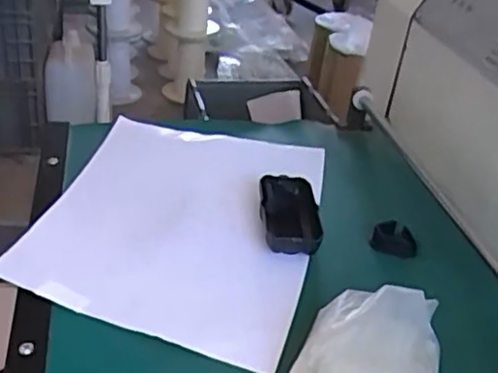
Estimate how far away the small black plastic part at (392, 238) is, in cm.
61.9
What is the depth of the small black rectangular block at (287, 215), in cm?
62.6
